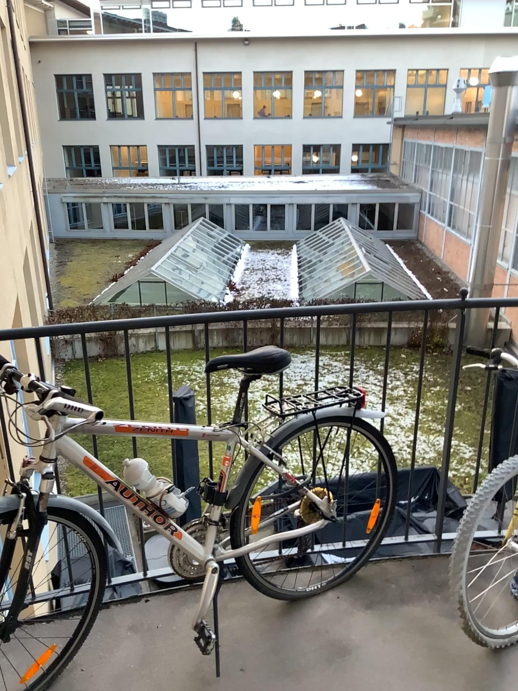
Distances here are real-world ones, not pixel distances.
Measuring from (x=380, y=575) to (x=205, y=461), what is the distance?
87cm

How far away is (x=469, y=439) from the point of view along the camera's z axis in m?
2.20

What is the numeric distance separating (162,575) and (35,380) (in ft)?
3.13

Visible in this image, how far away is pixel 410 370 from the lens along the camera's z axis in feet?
6.72

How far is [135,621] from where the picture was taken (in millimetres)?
1921

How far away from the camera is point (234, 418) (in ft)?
5.83

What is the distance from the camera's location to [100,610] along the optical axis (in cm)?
191

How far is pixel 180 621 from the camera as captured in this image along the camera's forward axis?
6.34 ft

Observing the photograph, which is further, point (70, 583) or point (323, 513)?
point (323, 513)

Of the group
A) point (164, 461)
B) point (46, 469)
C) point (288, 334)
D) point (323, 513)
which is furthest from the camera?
point (323, 513)

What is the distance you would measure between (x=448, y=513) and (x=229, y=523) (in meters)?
0.93

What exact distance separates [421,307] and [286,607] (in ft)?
3.72

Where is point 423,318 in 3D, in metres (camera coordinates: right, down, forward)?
(0.58, -0.07, 1.99)

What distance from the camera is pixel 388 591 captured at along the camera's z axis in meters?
2.05

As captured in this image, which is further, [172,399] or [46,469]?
[172,399]

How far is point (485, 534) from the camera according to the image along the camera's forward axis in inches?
68.0

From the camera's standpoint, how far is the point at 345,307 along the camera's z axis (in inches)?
75.0

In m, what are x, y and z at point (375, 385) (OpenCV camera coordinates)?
(0.41, 0.17, 2.02)

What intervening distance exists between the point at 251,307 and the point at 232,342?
0.43 ft

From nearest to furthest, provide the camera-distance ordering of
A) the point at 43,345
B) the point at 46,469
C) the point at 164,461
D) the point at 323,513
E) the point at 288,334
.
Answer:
1. the point at 46,469
2. the point at 43,345
3. the point at 164,461
4. the point at 288,334
5. the point at 323,513

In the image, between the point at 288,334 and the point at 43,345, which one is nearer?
the point at 43,345

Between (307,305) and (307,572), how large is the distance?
100cm

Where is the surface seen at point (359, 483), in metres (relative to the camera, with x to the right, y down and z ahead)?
(0.38, 0.54, 2.14)
